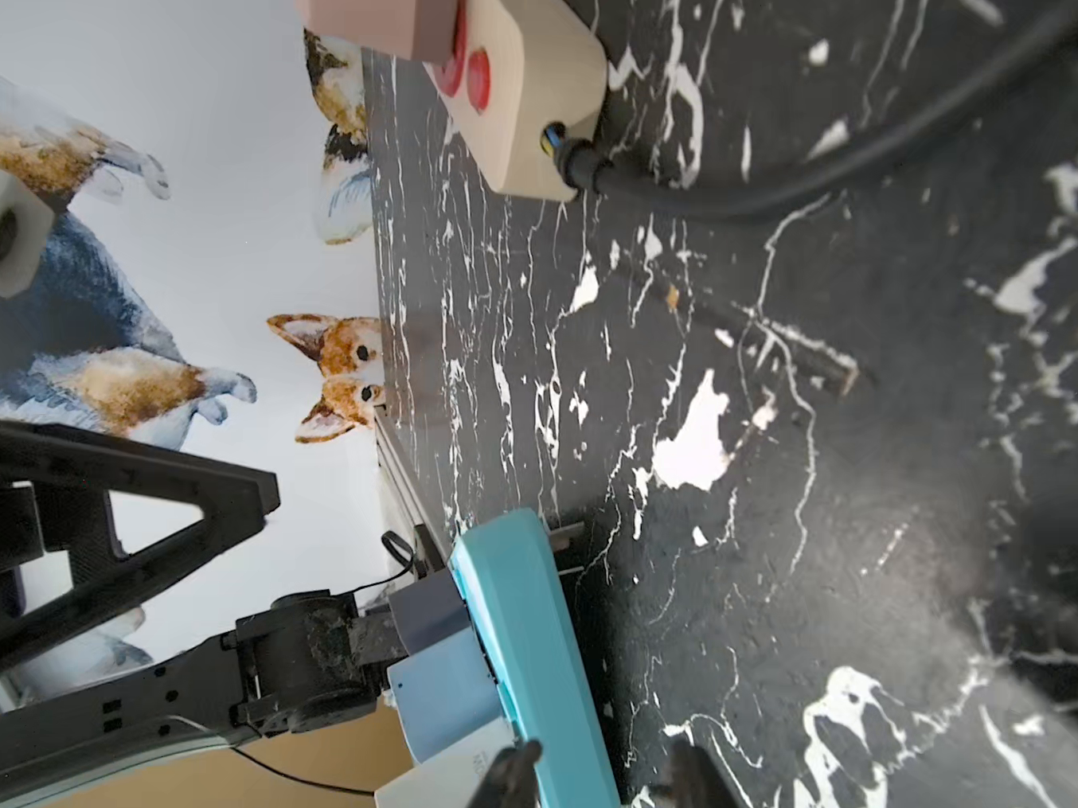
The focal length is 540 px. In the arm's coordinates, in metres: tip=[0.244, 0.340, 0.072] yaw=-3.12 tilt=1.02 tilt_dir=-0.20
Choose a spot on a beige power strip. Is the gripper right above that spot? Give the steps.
Beige power strip: pixel (523, 108)
Going straight down, the gripper lands at: (833, 657)
Error right in the image: about -0.100 m
Error up in the image: about 0.127 m
Image right, in the arm's axes = (cos(yaw), sin(yaw)) = (cos(-3.12), sin(-3.12)) = (-1.000, -0.022)
Image up, in the arm's axes = (-sin(yaw), cos(yaw)) = (0.022, -1.000)
Move = error right * image right + error up * image up = -0.100 * (-1.000, -0.022) + 0.127 * (0.022, -1.000) = (0.103, -0.125) m
Target = tip + move = (0.244, 0.340) + (0.103, -0.125) = (0.347, 0.215) m
Distance to move = sqrt(0.103^2 + (-0.125)^2) = 0.162 m
Lined up (within 0.02 m)? 0.162 >= 0.02, so no
